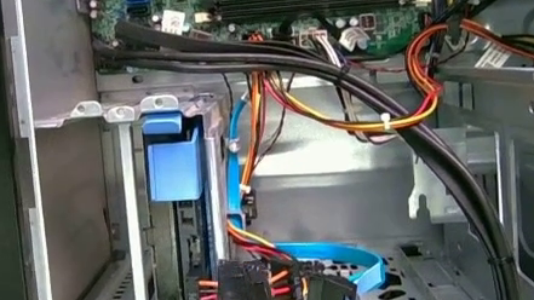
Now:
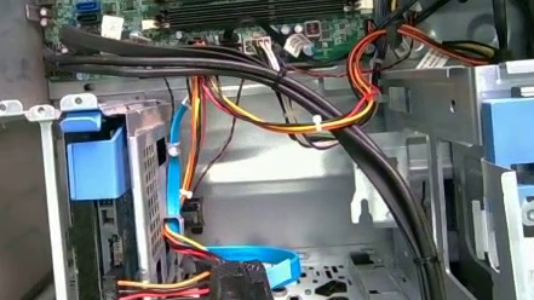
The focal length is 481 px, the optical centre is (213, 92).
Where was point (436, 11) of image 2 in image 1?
[492, 4]
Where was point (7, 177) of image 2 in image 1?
[66, 172]
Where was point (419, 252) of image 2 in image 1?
[494, 252]
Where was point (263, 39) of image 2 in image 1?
[319, 32]
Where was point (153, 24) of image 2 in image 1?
[206, 17]
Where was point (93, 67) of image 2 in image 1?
[151, 62]
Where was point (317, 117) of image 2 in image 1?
[386, 116]
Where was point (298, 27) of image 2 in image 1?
[353, 20]
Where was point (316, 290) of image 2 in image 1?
hidden
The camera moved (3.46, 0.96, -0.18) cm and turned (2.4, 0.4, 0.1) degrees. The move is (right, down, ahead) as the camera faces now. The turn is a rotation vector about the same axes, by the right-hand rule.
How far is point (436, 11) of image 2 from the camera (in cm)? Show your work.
Match in image 1: (492, 4)
Lens distortion: small
Without the rotation = (492, 4) rotated by (-2.4, -0.4, -0.1) degrees = (486, 25)
Disparity in x = 486 − 436 = 50 px
Pixels from centre = 486 − 213 = 273 px
Depth = (focal length × move right − pixels from centre × move ahead) / disparity = (481 × 3.46 − 273 × (-0.18)) / 50 = (1664.26 − (-49.14)) / 50 = 1713.4 / 50 = 34.3 cm
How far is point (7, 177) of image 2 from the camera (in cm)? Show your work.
Match in image 1: (66, 172)
Lens distortion: small
Without the rotation = (66, 172) rotated by (-2.4, -0.4, -0.1) degrees = (61, 193)
Disparity in x = 61 − 7 = 54 px
Pixels from centre = 61 − 213 = -152 px
Depth = (focal length × move right − pixels from centre × move ahead) / disparity = (481 × 3.46 − (-152) × (-0.18)) / 54 = (1664.26 − 27.36) / 54 = 1636.9 / 54 = 30.3 cm
